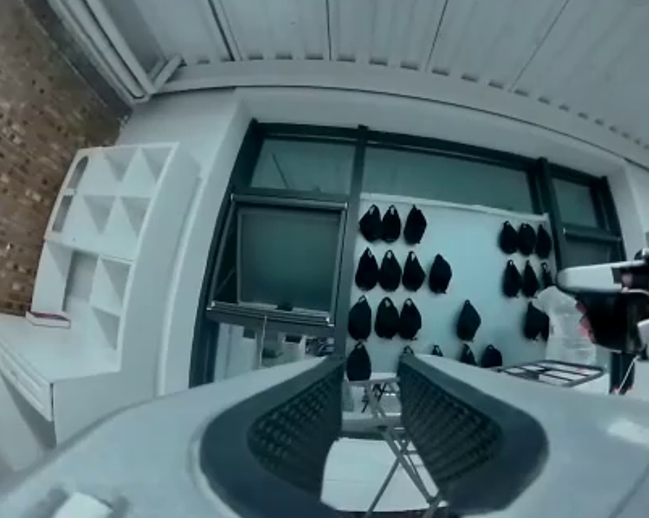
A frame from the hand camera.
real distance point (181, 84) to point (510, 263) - 3.03 m
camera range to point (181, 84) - 1.68 m
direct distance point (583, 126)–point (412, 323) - 2.38 m
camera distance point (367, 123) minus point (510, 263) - 0.26 m
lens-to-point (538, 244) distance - 1.46 m
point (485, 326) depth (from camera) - 1.45 m
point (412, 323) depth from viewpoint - 1.46 m
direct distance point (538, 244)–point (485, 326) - 0.82 m
